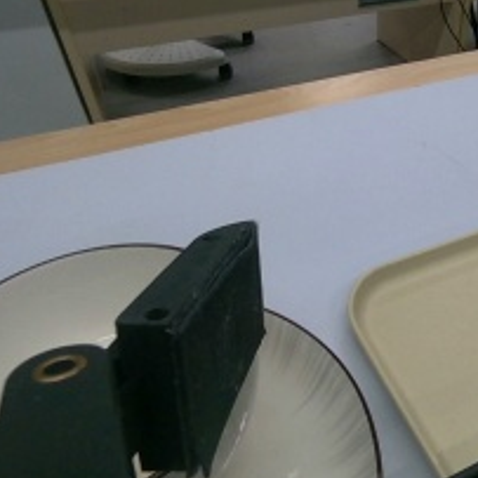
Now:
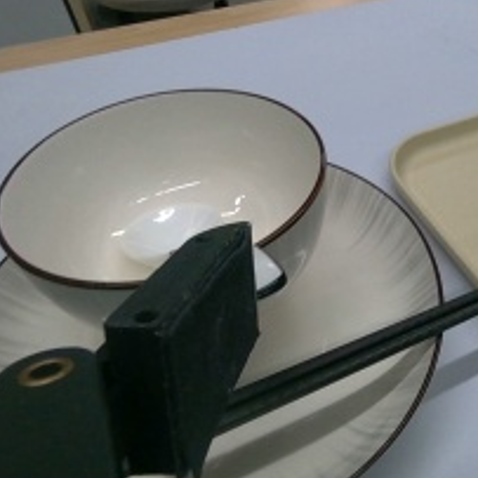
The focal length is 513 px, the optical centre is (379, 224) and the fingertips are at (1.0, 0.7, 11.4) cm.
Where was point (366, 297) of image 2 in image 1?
out of view
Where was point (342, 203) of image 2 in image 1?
[289, 360]
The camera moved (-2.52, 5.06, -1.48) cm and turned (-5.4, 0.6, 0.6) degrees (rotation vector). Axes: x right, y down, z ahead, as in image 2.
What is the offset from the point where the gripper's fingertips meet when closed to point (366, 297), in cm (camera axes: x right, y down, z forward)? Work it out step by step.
Same point in image 1: out of view, so can't triangulate
Depth by eye ≈ 22.9 cm
Right of the camera = (x − centre x) × depth ÷ focal length = (366 − 379) × 22.9 ÷ 513 = -0.6 cm
Down from the camera = (y − centre y) × depth ÷ focal length = (297 − 224) × 22.9 ÷ 513 = 3.3 cm
From the fingertips = (right, down, depth) − fingertips = (-0.6, 3.3, 22.9) − (1.0, 0.7, 11.4) = (-1.6, 2.6, 11.5) cm
Between the fingers? no
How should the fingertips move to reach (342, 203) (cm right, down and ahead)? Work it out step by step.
Same point in image 1: (289, 360)
Lens distortion: small
Corrected for the turn = (289, 360) rotated by (5.4, -0.6, -0.6) degrees = (286, 311)
Parallax in y = 311 − 203 = 108 px
Pixels from centre = 311 − 224 = 87 px
Depth = (focal length × move down − pixels from centre × move ahead) ÷ parallax = (513 × 5.06 − 87 × (-1.48)) ÷ 108 = (2595.78 − (-128.76)) ÷ 108 = 2724.54 ÷ 108 = 25.2 cm
Right of the camera = (x − centre x) × depth ÷ focal length = (342 − 379) × 25.2 ÷ 513 = -1.8 cm
Down from the camera = (y − centre y) × depth ÷ focal length = (203 − 224) × 25.2 ÷ 513 = -1.0 cm
From the fingertips = (right, down, depth) − fingertips = (-1.8, -1.0, 25.2) − (1.0, 0.7, 11.4) = (-2.8, -1.7, 13.8) cm
Between the fingers? no
